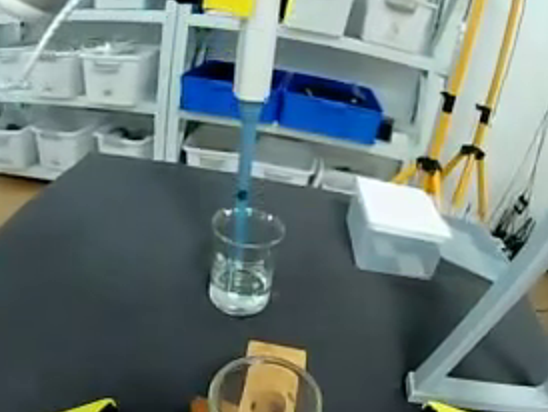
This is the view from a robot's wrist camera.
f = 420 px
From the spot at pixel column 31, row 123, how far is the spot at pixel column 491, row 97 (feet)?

8.0

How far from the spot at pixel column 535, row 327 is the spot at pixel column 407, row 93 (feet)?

6.4

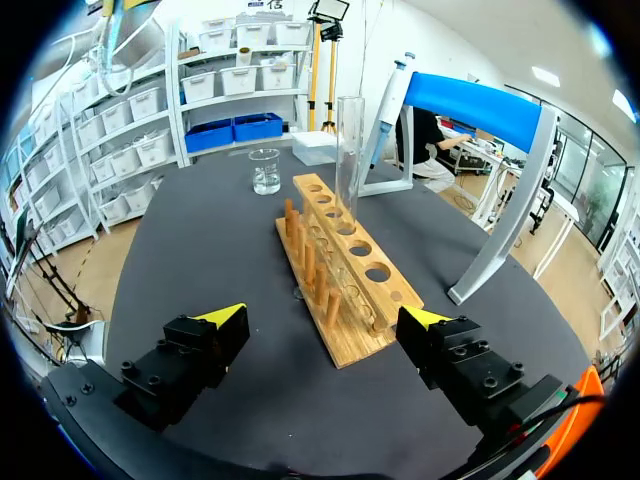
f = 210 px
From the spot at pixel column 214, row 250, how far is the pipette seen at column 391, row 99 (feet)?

1.2

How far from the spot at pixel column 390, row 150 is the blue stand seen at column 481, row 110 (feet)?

9.3

